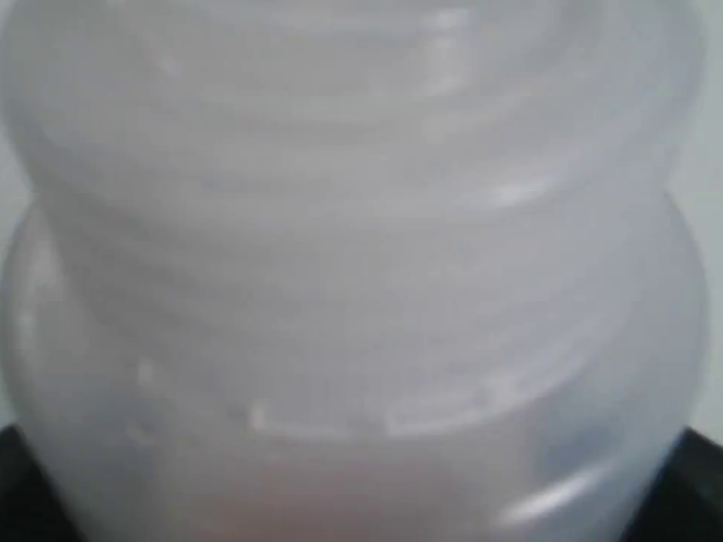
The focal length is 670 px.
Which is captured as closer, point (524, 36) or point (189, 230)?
point (189, 230)

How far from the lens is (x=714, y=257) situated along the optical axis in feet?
0.876

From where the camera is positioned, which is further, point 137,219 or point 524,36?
point 524,36

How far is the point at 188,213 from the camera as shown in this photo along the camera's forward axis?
28.8 centimetres

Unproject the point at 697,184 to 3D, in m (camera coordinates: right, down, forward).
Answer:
(0.147, -0.038, 0.300)

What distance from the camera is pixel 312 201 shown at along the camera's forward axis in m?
0.295

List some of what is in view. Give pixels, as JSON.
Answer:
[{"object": "bottle", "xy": [343, 263]}]

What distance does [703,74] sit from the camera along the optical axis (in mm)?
369

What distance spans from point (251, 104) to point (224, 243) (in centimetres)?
8.0

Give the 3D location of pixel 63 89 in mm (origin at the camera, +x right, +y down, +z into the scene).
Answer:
(-143, -87, 319)

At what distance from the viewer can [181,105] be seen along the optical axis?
31.9 centimetres

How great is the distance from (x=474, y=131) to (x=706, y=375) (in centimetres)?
15.6

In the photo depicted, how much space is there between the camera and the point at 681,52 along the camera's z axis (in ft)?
1.261

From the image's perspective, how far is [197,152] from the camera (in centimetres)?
30.5

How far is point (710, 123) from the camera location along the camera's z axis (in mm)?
336

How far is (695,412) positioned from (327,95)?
21.2 cm

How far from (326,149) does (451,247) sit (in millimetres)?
75
